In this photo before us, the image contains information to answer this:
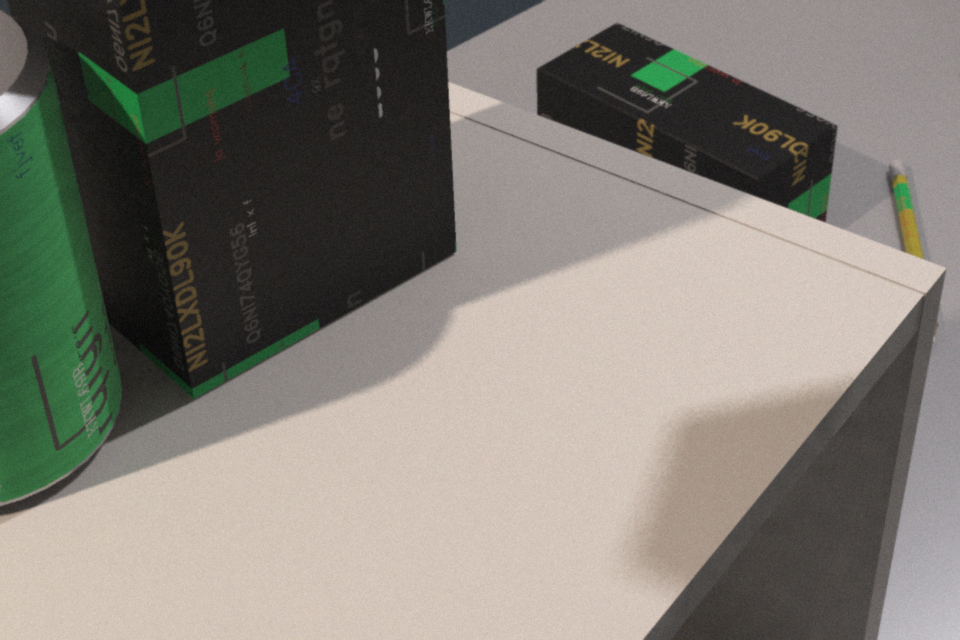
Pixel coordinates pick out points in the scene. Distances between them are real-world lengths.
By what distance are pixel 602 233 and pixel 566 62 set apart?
362 mm

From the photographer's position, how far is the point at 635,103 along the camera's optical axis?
831 millimetres

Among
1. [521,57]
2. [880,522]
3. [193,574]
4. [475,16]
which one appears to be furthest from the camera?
[475,16]

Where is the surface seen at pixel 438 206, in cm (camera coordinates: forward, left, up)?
(49.2, 1.2, 3.2)

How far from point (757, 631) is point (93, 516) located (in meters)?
0.278

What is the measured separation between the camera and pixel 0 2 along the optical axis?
2683 mm

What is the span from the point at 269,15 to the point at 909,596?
380 mm

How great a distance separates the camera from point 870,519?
1.812ft

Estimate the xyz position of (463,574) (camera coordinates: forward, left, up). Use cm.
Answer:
(41.4, 0.4, -6.1)

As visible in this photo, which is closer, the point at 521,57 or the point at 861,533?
the point at 861,533

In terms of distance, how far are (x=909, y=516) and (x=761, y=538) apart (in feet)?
0.448

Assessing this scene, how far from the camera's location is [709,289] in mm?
493

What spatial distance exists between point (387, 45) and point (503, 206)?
0.092m

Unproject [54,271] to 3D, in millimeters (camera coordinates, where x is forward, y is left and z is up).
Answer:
(407, 100, 11)

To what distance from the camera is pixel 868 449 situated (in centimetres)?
53.6

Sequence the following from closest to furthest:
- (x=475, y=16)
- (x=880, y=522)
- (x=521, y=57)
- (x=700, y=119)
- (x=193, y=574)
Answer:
(x=193, y=574) < (x=880, y=522) < (x=700, y=119) < (x=521, y=57) < (x=475, y=16)

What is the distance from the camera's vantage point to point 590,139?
55.0cm

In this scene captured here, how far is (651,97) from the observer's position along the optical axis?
32.87 inches

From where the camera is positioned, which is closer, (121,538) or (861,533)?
(121,538)

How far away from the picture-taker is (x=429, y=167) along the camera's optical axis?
0.482 metres

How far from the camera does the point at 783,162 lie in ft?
2.599

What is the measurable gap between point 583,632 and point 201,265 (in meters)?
0.135

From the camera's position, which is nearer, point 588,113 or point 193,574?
point 193,574
